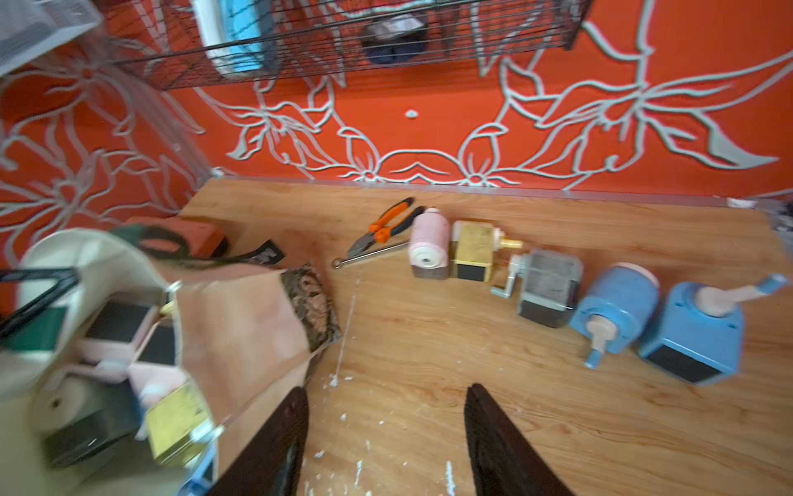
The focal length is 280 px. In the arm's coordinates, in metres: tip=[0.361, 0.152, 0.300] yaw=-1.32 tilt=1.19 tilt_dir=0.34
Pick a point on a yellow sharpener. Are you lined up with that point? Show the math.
Yellow sharpener: at (477, 238)
Going straight down, the gripper lands at: (447, 469)
Gap right in the image: about 0.082 m
Gap up in the image: about 0.255 m
Image right, in the arm's axes = (cos(yaw), sin(yaw)) = (cos(-1.32), sin(-1.32)) = (0.248, -0.969)
Image up, in the arm's axes = (-sin(yaw), cos(yaw)) = (0.969, 0.248)
Move = gap right * image right + gap up * image up = 0.082 * (0.248, -0.969) + 0.255 * (0.969, 0.248) = (0.267, -0.016) m
New position = tip + move = (0.361, 0.152) + (0.267, -0.016) = (0.628, 0.136) m
Length of the move = sqrt(0.267^2 + (-0.016)^2) = 0.267 m
Lined up (within 0.02 m)? 0.267 >= 0.02, so no
